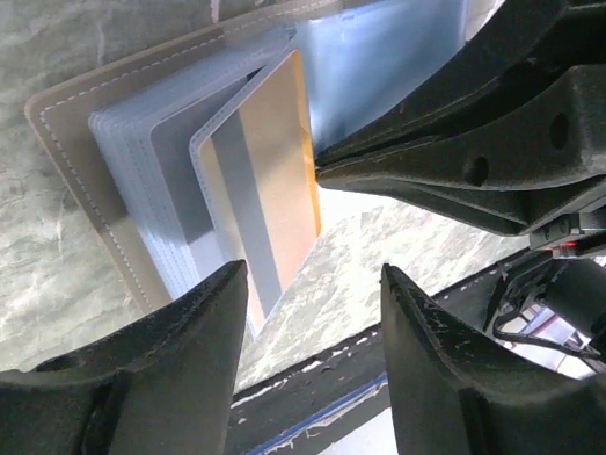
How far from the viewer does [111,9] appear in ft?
0.43

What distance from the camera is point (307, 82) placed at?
6.80 inches

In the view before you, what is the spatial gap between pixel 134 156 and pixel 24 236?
4.6 cm

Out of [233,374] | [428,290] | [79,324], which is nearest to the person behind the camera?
[233,374]

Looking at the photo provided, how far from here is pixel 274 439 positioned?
32.9 centimetres

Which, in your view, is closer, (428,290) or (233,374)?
(233,374)

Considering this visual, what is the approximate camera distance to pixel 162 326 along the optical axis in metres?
0.10

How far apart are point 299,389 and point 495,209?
19.6 cm

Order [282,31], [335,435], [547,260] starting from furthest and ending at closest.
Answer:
[547,260], [335,435], [282,31]

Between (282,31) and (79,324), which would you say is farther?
(79,324)

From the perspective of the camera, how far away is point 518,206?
0.16 m

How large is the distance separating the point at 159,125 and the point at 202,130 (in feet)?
0.04

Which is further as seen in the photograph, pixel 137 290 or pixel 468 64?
pixel 137 290

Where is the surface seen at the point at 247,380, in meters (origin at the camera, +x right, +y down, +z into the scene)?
(-0.030, 0.082, 0.273)

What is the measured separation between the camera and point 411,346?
0.297 ft

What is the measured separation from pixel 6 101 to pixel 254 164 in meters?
0.07

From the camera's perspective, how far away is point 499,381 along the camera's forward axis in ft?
0.21

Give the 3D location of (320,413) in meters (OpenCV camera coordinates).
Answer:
(0.012, 0.128, 0.348)

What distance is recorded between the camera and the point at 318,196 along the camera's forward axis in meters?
0.20

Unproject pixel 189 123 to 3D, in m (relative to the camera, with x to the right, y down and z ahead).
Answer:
(-0.031, -0.029, 0.139)

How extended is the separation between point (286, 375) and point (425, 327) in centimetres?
21.5

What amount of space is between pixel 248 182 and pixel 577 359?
17.32 inches

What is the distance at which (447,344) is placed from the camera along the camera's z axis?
8.6cm
